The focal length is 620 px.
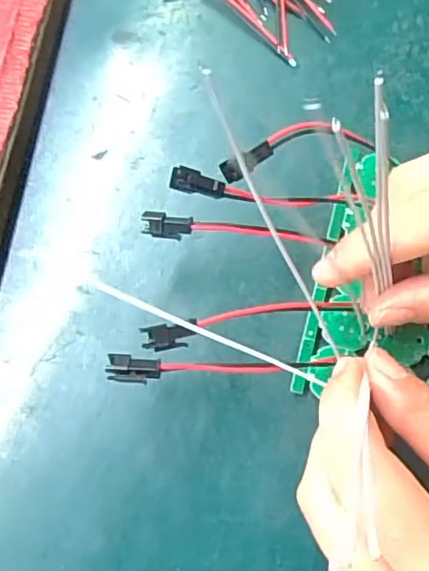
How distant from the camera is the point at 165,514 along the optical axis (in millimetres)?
241

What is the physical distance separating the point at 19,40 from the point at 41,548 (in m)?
0.210

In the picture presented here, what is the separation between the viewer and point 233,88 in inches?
11.32

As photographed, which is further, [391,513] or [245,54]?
[245,54]

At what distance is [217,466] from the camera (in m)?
0.244

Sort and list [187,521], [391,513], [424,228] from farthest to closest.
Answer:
[187,521], [424,228], [391,513]

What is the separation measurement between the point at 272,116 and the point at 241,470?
0.156 m

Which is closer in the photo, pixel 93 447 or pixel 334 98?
pixel 93 447

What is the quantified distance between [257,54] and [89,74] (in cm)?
7.9

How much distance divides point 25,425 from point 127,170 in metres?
0.116

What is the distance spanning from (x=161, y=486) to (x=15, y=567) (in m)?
0.061

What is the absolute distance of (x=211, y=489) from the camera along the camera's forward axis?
0.243 meters

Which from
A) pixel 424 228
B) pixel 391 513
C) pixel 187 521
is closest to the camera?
pixel 391 513

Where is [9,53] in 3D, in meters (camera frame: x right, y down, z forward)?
(-0.088, -0.101, 0.272)

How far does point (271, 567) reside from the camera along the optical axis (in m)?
0.235

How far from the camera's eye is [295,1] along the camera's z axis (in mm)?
294

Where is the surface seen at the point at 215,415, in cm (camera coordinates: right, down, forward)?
(0.0, 5.2, 24.9)

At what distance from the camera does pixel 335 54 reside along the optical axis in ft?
0.952

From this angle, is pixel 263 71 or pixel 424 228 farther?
pixel 263 71

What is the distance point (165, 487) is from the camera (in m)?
0.243

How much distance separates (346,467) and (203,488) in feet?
0.270

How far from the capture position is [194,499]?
0.242 m

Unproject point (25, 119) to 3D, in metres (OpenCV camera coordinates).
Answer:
(-0.081, -0.071, 0.269)
